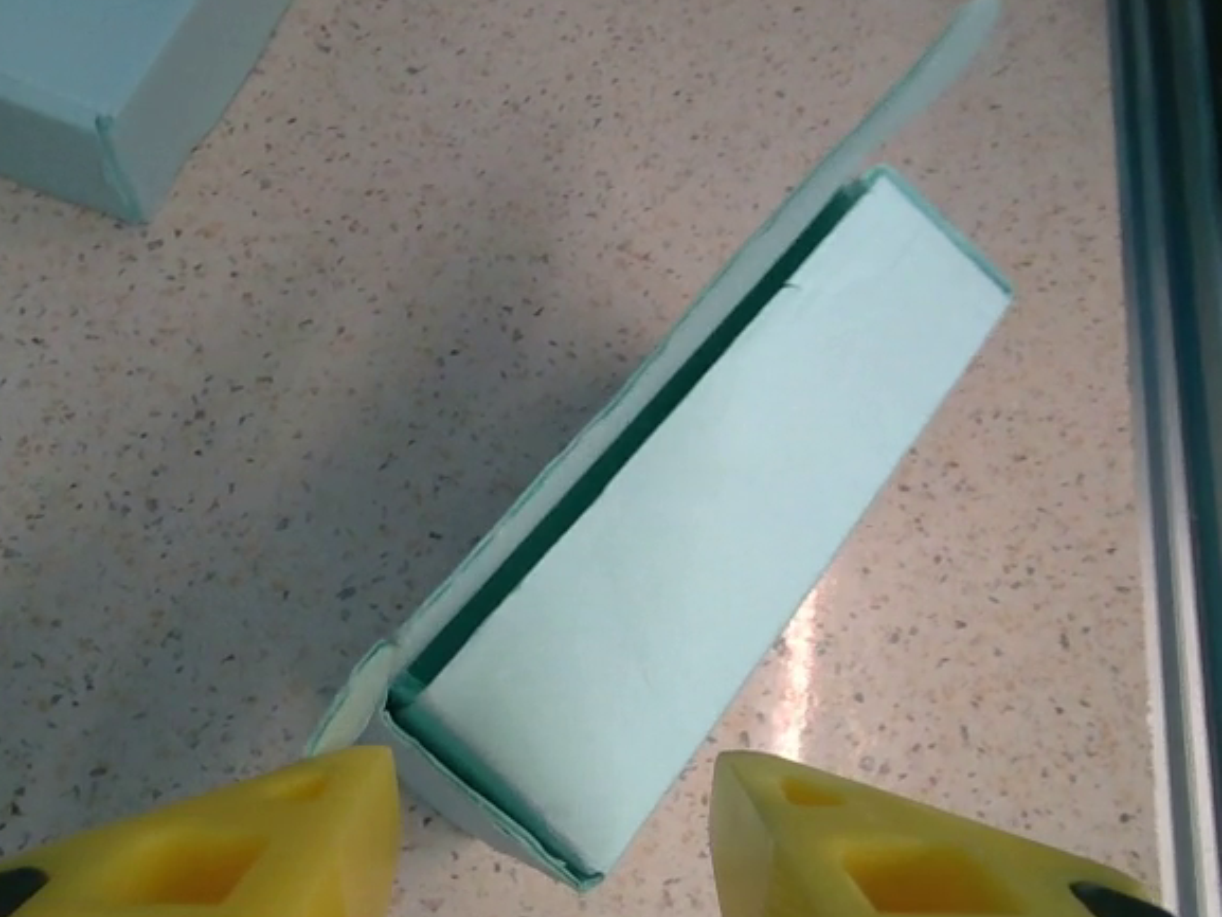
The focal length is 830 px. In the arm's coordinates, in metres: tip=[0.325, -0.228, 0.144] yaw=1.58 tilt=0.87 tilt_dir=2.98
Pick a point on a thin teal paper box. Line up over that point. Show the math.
Thin teal paper box: at (555, 682)
Spot straight below the gripper: (518, 798)
Offset right in the picture ≈ 0.005 m
Offset up in the picture ≈ 0.017 m
Picture right, in the arm's axes = (cos(yaw), sin(yaw)) = (cos(1.58), sin(1.58)) = (-0.009, 1.000)
Picture up, in the arm's axes = (-sin(yaw), cos(yaw)) = (-1.000, -0.009)
Move = offset right × picture right + offset up × picture up = 0.005 × (-0.009, 1.000) + 0.017 × (-1.000, -0.009) = (-0.017, 0.005) m
Goal = tip + move = (0.325, -0.228) + (-0.017, 0.005) = (0.308, -0.223) m
Distance to move = √((-0.017)² + 0.005²) = 0.018 m
Lined up before moving (within 0.02 m)? 0.018 < 0.02, so yes
